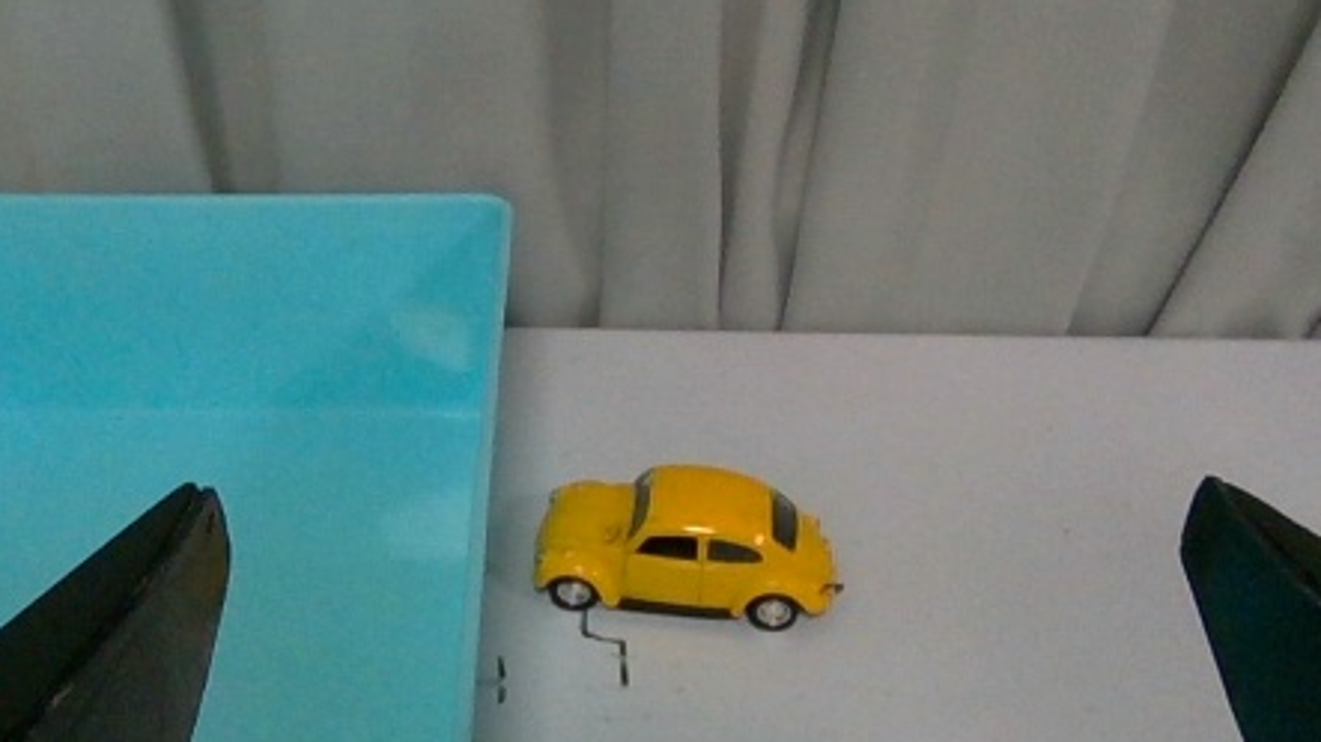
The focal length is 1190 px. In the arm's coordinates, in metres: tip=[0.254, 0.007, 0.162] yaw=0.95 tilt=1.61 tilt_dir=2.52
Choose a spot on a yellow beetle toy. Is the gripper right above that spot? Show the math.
Yellow beetle toy: pixel (684, 546)
Spot straight below the gripper: below the picture
Gap right in the picture: about 0.031 m
Gap up in the picture: about 0.223 m
Picture right, in the arm's axes = (cos(yaw), sin(yaw)) = (cos(0.95), sin(0.95)) = (0.582, 0.813)
Picture up, in the arm's axes = (-sin(yaw), cos(yaw)) = (-0.813, 0.582)
Move = gap right * picture right + gap up * picture up = 0.031 * (0.582, 0.813) + 0.223 * (-0.813, 0.582) = (-0.163, 0.155) m
New position = tip + move = (0.254, 0.007) + (-0.163, 0.155) = (0.091, 0.162) m
Length of the move = sqrt((-0.163)^2 + 0.155^2) = 0.225 m
Lined up (within 0.02 m)? 0.225 >= 0.02, so no
